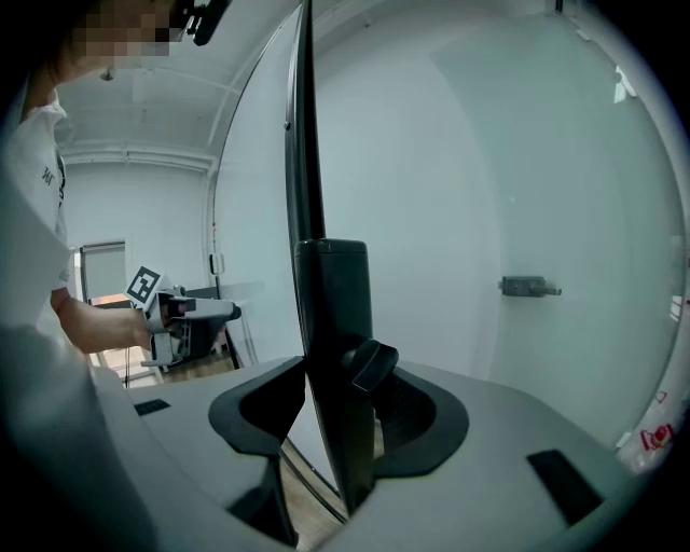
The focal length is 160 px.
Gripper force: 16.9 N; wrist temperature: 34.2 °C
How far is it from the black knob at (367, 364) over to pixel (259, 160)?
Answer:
roughly 26.4 inches
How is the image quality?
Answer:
The image is fairly clear but has strong fisheye distortion and dark corners.
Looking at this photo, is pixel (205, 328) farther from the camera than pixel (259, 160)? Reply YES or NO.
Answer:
NO
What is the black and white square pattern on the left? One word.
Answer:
Marker
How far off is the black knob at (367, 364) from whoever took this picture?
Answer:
roughly 2.8 inches
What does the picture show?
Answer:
A wrist-style fisheye view shows a gripper around the black handle of a glass door, with a person in a white shirt holding another device at the left.
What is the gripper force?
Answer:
The gripper force is 16.9 N.
